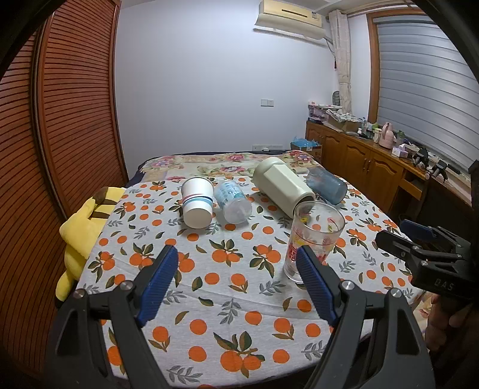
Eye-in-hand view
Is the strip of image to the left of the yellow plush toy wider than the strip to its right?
No
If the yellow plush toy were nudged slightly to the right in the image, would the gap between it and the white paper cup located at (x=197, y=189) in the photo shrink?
Yes
